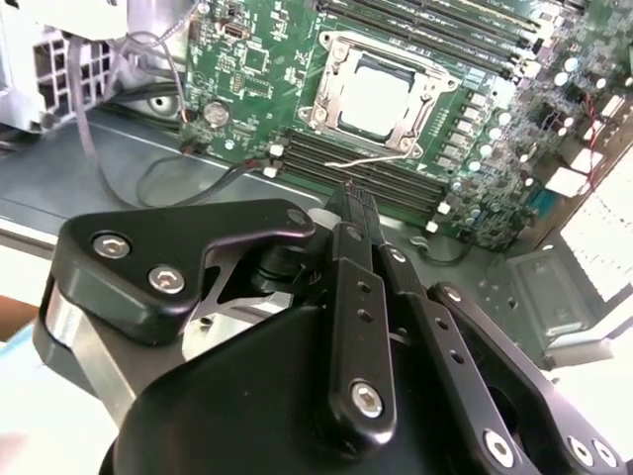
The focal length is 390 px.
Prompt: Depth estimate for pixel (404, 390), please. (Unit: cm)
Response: 7.9

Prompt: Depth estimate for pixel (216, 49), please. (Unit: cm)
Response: 28.7

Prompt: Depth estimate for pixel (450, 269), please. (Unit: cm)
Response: 31.9

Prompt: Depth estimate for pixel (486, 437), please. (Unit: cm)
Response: 6.5

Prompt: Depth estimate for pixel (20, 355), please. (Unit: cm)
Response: 26.2

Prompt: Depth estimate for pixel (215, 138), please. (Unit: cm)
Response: 32.9

